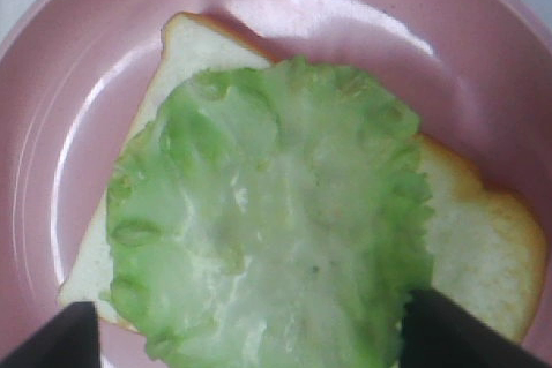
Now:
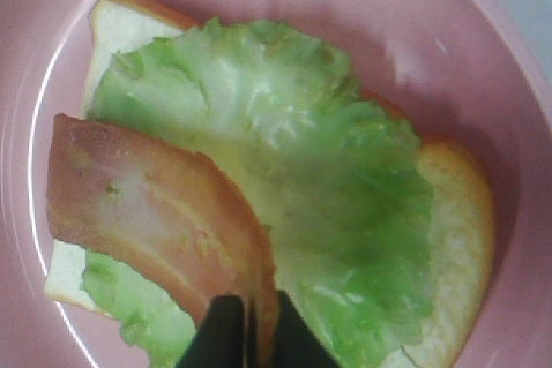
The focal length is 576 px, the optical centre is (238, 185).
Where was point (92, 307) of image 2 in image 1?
[114, 319]
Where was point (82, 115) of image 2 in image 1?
[139, 125]
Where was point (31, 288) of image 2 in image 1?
[31, 296]
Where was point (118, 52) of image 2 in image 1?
[192, 70]
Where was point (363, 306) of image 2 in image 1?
hidden
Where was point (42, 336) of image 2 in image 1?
hidden
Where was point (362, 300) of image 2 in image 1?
hidden
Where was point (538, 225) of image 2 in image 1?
out of view
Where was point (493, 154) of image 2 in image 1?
[537, 206]
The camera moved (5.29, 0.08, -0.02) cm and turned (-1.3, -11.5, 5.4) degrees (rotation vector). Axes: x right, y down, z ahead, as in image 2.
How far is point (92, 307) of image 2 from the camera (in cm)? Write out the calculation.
In image 1: (114, 319)
Lens distortion: small
Without the rotation = (114, 319) rotated by (1.3, 11.5, -5.4) degrees = (244, 308)
Disparity in x = 244 - 92 = 152 px
Pixels from centre = 244 - 238 = 6 px
Depth = (focal length * move right - pixels from centre * move ahead) / disparity = (576 * 5.29 - 6 * (-0.02)) / 152 = (3047.04 - (-0.12)) / 152 = 3047.16 / 152 = 20.0 cm
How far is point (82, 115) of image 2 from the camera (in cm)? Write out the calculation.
In image 1: (139, 125)
Lens distortion: small
Without the rotation = (139, 125) rotated by (1.3, 11.5, -5.4) degrees = (250, 117)
Disparity in x = 250 - 82 = 168 px
Pixels from centre = 250 - 238 = 12 px
Depth = (focal length * move right - pixels from centre * move ahead) / disparity = (576 * 5.29 - 12 * (-0.02)) / 168 = (3047.04 - (-0.24)) / 168 = 3047.28 / 168 = 18.1 cm
